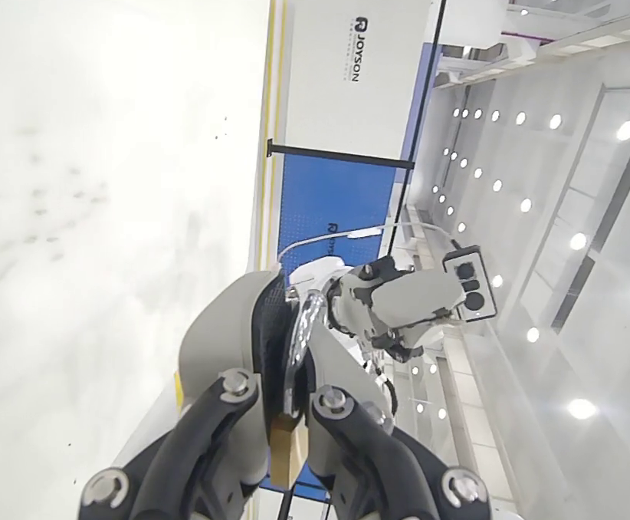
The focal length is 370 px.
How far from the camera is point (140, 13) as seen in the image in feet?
0.832

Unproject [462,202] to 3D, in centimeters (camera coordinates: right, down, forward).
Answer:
(340.1, -132.0, 879.7)

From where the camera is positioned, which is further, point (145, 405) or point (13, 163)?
point (145, 405)

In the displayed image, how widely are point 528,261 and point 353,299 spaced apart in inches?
334.22

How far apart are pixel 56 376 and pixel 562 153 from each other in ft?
29.319

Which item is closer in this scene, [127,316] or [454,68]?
[127,316]

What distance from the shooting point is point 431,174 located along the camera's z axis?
29.254 feet

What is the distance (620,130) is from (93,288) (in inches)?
358.10

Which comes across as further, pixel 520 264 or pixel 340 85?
pixel 520 264

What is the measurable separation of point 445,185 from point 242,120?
9.077 meters

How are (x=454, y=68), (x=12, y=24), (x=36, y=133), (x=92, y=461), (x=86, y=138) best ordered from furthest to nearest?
(x=454, y=68) > (x=92, y=461) > (x=86, y=138) > (x=36, y=133) > (x=12, y=24)

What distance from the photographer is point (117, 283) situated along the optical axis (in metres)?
0.277

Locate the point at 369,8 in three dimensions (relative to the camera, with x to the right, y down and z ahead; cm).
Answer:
(36.7, -171.1, 267.6)

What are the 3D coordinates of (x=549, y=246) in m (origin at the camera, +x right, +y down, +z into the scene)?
(4.782, -0.272, 7.673)

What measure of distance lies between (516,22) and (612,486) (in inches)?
351.89

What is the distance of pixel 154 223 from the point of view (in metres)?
0.321

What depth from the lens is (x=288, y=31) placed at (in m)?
2.856

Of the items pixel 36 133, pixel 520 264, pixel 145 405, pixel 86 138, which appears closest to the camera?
pixel 36 133

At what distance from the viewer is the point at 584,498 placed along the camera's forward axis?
17.838 ft

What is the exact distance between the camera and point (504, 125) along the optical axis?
8527 millimetres

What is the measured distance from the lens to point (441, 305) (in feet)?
0.777

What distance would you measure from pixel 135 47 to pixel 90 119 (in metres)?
0.069

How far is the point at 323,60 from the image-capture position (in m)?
2.874
